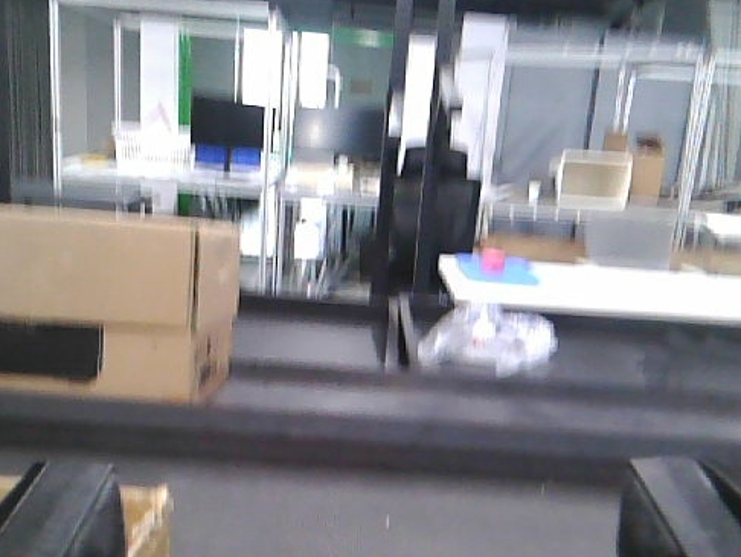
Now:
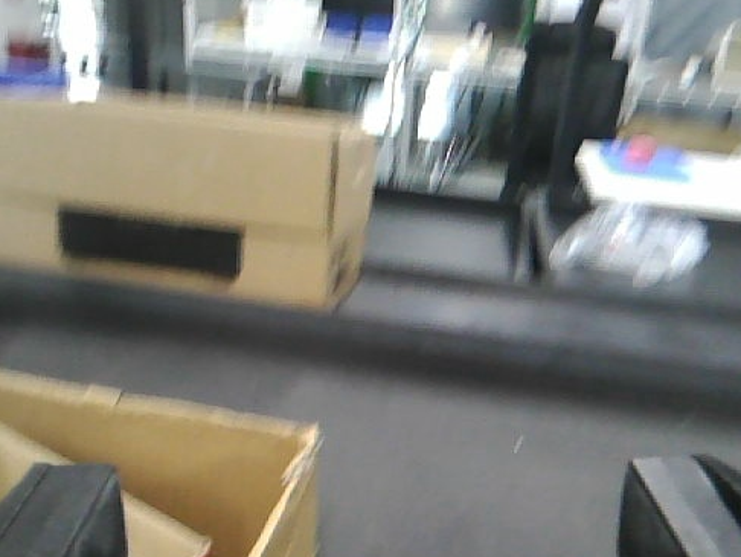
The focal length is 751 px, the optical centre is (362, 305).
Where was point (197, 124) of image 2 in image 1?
[53, 223]
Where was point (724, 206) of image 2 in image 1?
[572, 305]
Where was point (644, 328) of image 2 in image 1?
[502, 408]
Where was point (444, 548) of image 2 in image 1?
out of view
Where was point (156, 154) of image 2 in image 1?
[10, 254]
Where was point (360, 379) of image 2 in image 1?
[228, 472]
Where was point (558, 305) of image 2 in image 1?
[423, 392]
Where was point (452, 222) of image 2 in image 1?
[323, 326]
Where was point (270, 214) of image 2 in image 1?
[131, 309]
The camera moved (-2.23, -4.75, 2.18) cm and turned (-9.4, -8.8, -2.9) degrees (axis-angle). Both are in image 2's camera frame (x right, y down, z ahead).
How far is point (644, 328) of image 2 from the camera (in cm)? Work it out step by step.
In image 1: (502, 408)
Lens distortion: small
Without the rotation = (502, 408) rotated by (9.4, 8.8, 2.9) degrees = (621, 296)
Shift in y = 296 - 328 = -32 px
Pixels from centre = 296 - 305 = -9 px
Depth = (focal length * move down - pixels from centre * move ahead) / shift = (751 * (-4.75) - (-9) * 2.18) / (-32) = (-3567.25 - (-19.62)) / (-32) = -3547.63 / (-32) = 110.9 cm
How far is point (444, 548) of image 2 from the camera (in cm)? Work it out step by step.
In image 1: out of view, so can't triangulate
Depth by eye: about 67.6 cm
